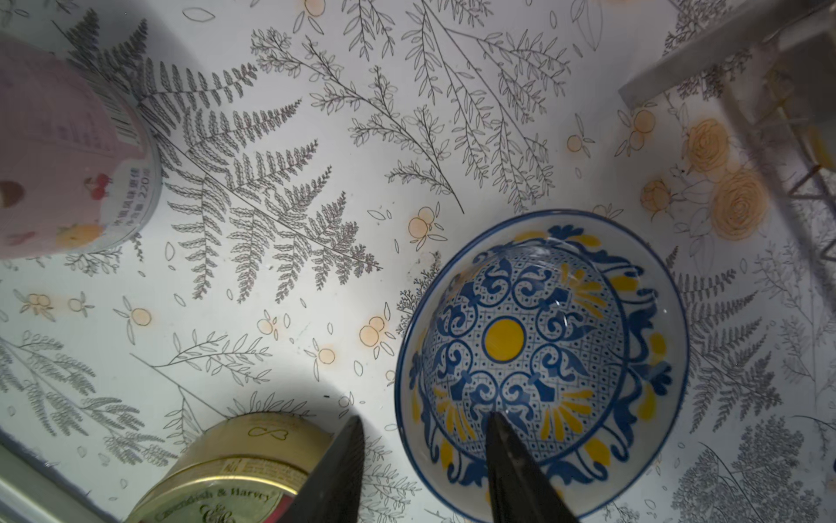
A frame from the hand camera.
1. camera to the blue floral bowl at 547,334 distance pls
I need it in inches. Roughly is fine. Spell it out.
Six inches
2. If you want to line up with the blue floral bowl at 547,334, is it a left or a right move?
Right
